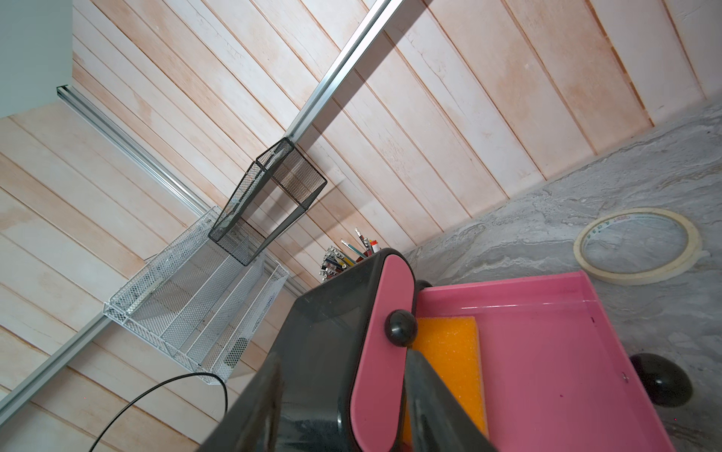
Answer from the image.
### With pixel x growing to the right, is the x of the orange sponge at pixel 449,352 minus the x of the tape roll at pixel 636,246 negative or positive?
negative

### Camera's view: is rightward or leftward the way to push the orange sponge at pixel 449,352 so it ends up touching the tape roll at pixel 636,246?
rightward

